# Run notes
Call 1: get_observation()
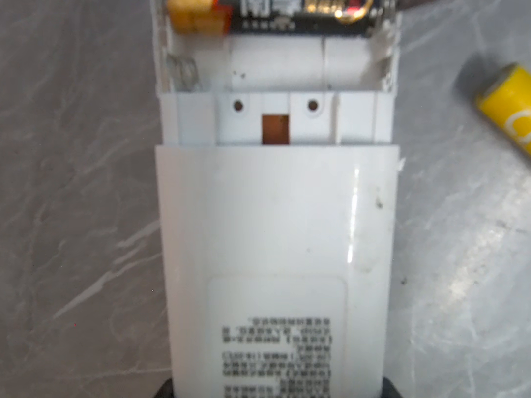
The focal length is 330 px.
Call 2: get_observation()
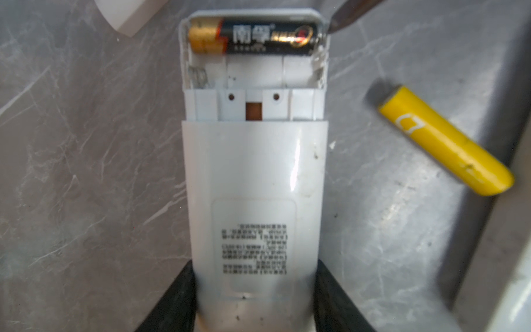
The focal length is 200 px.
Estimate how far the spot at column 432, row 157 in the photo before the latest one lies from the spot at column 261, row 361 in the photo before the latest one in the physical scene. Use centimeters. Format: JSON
{"value_cm": 6}

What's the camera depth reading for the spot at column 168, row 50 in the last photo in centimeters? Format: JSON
{"value_cm": 9}

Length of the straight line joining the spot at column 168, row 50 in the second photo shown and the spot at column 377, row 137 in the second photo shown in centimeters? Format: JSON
{"value_cm": 10}

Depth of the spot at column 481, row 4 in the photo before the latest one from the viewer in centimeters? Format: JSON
{"value_cm": 7}

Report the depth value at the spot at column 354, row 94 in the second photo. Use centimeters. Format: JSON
{"value_cm": 8}

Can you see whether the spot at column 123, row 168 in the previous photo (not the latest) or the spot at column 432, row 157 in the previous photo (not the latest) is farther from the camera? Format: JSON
{"value": "spot at column 123, row 168 in the previous photo (not the latest)"}

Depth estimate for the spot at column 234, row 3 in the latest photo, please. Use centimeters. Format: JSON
{"value_cm": 8}

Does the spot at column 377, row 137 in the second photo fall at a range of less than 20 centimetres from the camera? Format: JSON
{"value": true}

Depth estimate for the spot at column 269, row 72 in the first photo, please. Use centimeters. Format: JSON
{"value_cm": 7}

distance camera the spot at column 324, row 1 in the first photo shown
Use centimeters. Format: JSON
{"value_cm": 7}

